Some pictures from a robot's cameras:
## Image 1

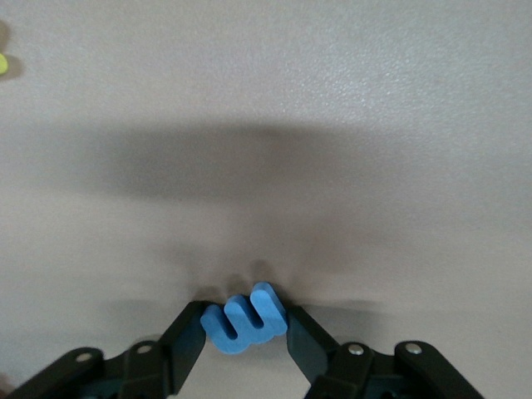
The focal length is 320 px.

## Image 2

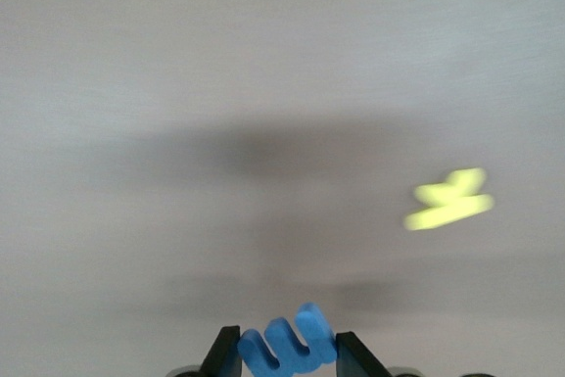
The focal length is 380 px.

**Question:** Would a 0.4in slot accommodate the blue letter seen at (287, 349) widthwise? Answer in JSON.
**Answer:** {"result": false}

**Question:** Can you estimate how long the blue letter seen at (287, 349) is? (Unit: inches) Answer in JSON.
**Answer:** {"result_in": 1.4}

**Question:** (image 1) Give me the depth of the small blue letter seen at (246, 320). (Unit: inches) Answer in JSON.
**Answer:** {"result_in": 5.6}

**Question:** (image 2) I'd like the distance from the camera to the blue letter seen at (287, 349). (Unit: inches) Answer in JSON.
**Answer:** {"result_in": 5.6}

